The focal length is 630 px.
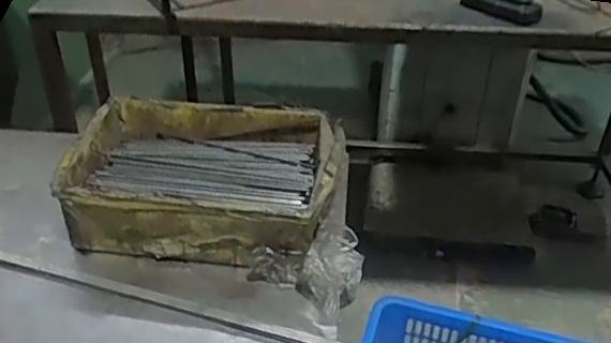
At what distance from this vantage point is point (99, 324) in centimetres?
53.5

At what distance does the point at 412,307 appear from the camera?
43.09 inches

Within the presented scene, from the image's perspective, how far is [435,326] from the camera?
3.632 ft

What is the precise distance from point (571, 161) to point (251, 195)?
136.3 cm

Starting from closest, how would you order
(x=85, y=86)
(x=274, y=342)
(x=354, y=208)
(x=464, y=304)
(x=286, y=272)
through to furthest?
(x=274, y=342)
(x=286, y=272)
(x=464, y=304)
(x=354, y=208)
(x=85, y=86)

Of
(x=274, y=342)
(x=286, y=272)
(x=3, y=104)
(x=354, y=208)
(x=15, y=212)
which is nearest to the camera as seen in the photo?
(x=274, y=342)

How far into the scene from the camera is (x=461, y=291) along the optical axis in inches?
60.50

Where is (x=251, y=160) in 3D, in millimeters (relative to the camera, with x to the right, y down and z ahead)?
(-56, -12, 648)

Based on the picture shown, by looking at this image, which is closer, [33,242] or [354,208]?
[33,242]

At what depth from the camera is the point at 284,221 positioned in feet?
1.758

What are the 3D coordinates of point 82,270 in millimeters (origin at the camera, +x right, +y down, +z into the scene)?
(-207, 92, 581)

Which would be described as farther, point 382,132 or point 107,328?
point 382,132

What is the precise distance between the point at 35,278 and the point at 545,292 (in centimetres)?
125.4

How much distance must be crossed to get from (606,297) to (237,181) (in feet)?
3.957

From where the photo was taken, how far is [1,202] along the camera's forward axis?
65.7 centimetres

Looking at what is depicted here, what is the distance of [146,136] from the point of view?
0.717 meters

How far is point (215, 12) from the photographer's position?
957 mm

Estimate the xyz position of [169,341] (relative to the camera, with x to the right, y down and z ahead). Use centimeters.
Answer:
(-11.2, 14.0, 51.7)

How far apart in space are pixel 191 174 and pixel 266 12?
41.5 cm

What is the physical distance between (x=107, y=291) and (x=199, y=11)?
1.667ft

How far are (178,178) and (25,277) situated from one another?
163mm

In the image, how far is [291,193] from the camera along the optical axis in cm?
61.3

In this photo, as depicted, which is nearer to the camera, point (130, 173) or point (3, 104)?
point (130, 173)
